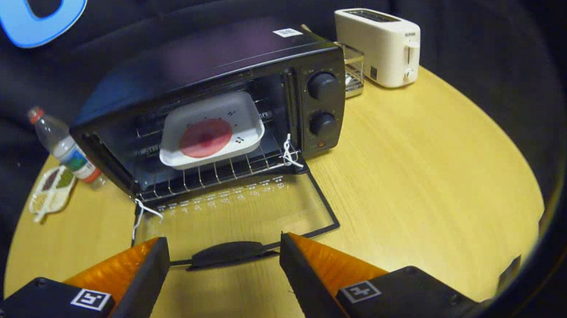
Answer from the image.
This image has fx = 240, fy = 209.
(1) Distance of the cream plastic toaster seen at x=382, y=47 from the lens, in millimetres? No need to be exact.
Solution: About 409 millimeters.
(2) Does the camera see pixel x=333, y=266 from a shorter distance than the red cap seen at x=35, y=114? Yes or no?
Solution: Yes.
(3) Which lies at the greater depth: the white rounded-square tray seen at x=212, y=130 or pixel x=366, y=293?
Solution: The white rounded-square tray seen at x=212, y=130.
